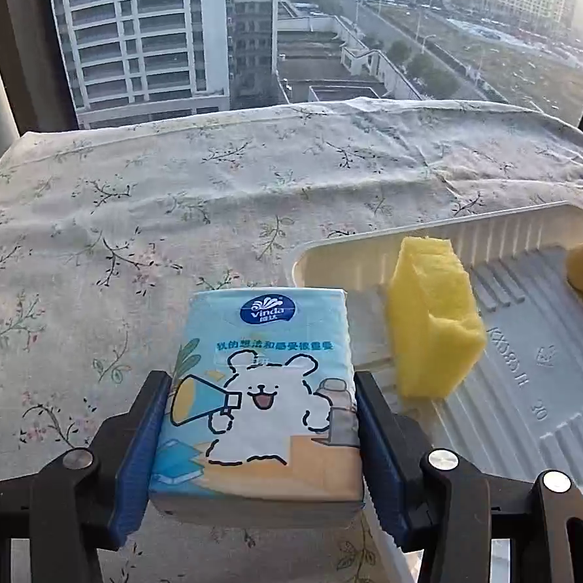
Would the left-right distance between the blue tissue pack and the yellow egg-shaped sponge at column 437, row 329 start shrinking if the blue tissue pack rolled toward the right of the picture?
yes
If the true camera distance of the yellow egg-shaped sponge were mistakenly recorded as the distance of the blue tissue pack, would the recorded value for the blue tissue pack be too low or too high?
too high
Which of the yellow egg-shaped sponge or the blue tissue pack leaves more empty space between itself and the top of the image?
the blue tissue pack
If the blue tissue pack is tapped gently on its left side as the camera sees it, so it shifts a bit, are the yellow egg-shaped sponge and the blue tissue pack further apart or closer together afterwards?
closer together
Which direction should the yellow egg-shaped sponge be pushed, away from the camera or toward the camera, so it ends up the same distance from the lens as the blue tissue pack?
toward the camera
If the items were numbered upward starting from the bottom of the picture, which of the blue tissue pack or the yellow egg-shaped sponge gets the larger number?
the yellow egg-shaped sponge
